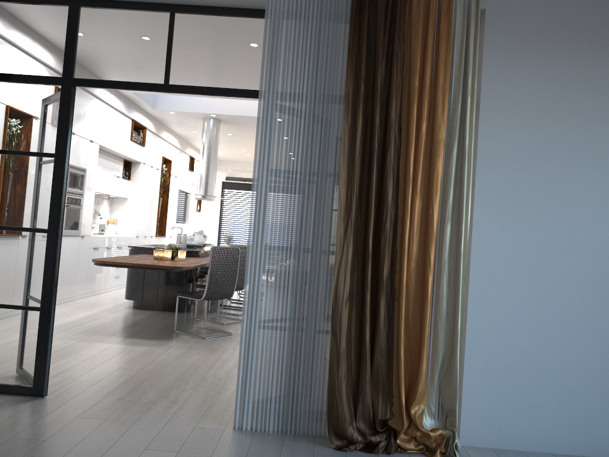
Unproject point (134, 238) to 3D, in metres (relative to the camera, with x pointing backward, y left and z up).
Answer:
(-10.14, 3.27, -0.47)

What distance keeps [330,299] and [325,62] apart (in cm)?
147

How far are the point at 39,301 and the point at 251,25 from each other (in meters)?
2.34

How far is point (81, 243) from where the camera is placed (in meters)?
7.90

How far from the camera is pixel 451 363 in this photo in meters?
3.11

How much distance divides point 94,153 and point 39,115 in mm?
4756

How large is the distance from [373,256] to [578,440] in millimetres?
1662

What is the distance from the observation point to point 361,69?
3.16m

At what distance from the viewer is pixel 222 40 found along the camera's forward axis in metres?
3.58

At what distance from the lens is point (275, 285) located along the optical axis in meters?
3.24

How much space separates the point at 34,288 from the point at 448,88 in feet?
9.80

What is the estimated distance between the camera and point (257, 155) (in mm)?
3262

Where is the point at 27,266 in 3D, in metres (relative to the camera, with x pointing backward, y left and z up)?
(-3.55, 1.87, -0.35)

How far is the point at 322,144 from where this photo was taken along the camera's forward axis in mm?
3247

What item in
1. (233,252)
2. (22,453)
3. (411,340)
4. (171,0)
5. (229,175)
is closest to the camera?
(22,453)

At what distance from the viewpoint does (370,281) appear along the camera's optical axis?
122 inches

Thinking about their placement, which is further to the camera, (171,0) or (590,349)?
(171,0)

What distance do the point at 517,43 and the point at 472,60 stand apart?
321mm

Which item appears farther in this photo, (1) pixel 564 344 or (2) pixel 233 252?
(2) pixel 233 252

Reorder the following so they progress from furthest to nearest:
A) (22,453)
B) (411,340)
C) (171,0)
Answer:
1. (171,0)
2. (411,340)
3. (22,453)

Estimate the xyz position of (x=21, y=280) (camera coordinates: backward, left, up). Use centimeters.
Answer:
(-354, 190, -44)

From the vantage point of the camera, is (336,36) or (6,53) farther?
(6,53)

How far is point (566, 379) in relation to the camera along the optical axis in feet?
10.5
